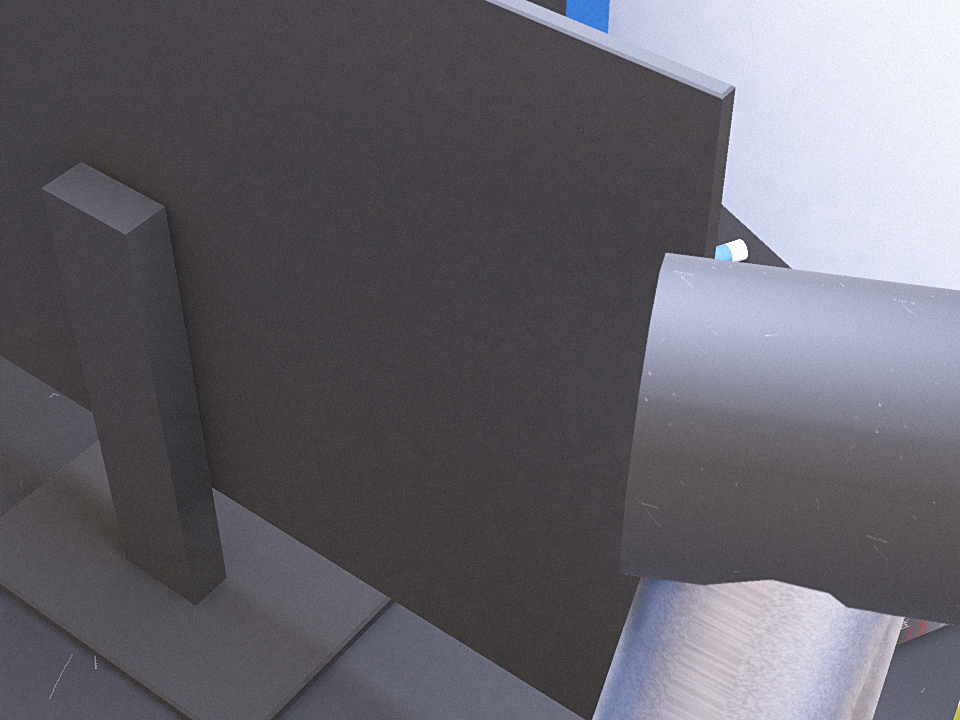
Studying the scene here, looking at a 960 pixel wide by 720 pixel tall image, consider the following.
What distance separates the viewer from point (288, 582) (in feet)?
3.212

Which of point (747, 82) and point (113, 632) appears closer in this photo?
point (113, 632)

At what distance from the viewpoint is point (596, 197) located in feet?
2.005

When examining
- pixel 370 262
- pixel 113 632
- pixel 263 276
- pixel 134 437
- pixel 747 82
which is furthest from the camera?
pixel 747 82

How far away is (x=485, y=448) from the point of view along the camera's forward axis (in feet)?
2.446

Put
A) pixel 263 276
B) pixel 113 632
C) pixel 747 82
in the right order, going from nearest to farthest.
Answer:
pixel 263 276
pixel 113 632
pixel 747 82

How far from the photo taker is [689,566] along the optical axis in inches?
17.38

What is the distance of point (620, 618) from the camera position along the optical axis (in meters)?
0.756

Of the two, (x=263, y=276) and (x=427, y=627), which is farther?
(x=427, y=627)

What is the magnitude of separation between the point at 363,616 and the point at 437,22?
1.445 feet

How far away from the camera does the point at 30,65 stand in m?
0.798

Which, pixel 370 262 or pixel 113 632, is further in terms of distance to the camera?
pixel 113 632

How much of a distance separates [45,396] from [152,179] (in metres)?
0.350

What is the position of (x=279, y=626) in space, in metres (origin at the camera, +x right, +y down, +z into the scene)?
(-0.110, 0.147, 0.957)

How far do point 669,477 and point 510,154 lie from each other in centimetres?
23.0

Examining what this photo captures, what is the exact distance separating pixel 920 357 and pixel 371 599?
0.590 metres

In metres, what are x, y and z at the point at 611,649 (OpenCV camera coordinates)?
(0.059, 0.129, 0.775)

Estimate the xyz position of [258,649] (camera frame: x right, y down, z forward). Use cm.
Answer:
(-12.1, 15.8, 94.6)

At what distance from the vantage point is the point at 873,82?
1.589 metres

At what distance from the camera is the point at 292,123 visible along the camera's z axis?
2.290 feet

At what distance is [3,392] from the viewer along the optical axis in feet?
3.613

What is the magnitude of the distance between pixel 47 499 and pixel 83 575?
0.212ft

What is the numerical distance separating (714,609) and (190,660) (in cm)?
54.7
